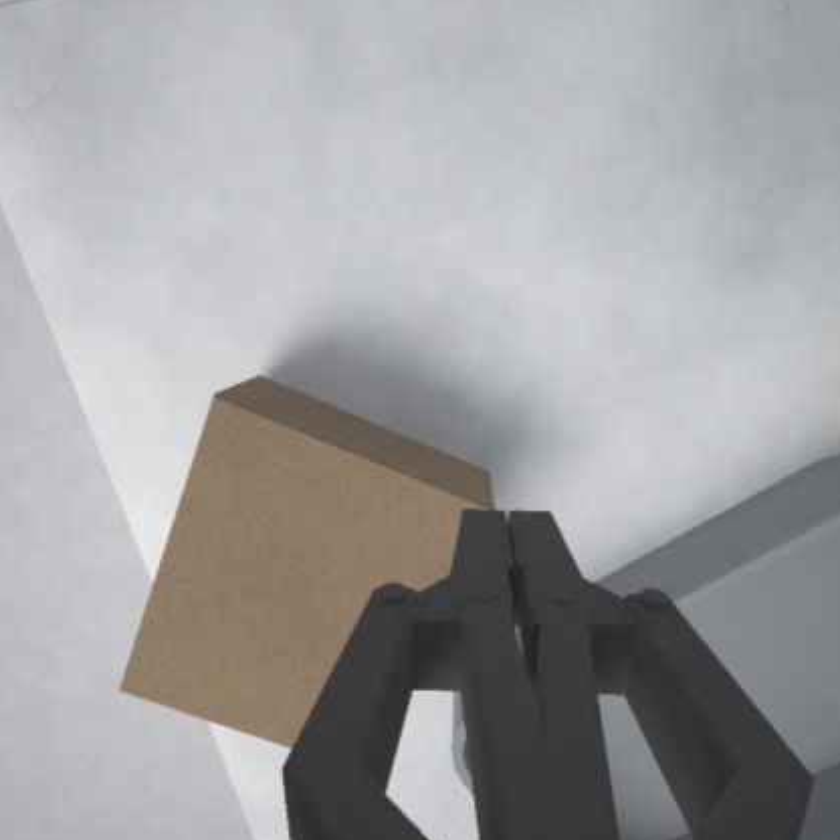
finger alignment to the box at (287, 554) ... 76 mm to the left, then 40 mm down
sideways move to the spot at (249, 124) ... 91 mm to the left
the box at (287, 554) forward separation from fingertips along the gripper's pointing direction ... 61 mm
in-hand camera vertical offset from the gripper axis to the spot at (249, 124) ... 110 mm up
